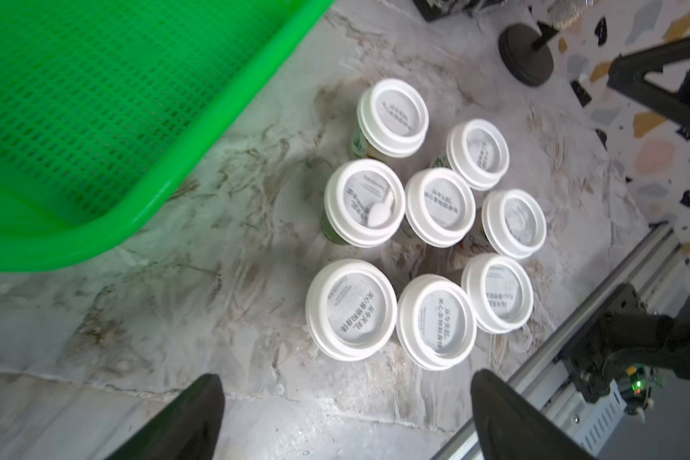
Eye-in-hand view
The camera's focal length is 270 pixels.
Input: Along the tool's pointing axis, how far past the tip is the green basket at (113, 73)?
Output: About 21.9 centimetres, forward only.
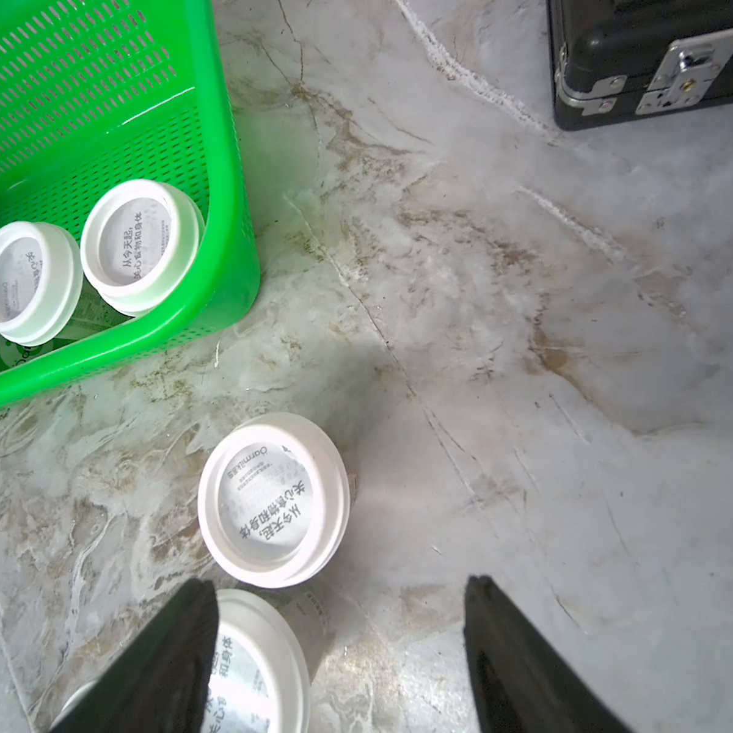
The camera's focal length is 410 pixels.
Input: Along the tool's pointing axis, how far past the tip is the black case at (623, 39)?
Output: About 16.5 centimetres, forward only.
